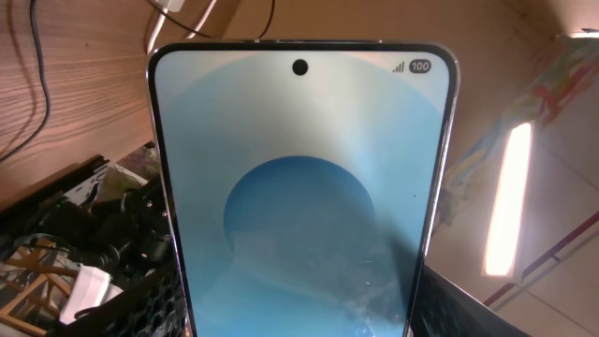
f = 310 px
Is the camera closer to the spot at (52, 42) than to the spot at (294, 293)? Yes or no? no
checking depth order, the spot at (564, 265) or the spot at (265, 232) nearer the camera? spot at (265, 232)
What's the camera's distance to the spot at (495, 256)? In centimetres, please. 178.8
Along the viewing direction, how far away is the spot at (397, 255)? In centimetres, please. 8.5
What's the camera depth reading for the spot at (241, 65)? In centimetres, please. 6.8
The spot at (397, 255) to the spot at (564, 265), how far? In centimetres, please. 244.0
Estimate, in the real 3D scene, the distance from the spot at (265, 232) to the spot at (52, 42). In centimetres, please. 37.7
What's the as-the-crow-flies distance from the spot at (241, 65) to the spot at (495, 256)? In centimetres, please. 215.3
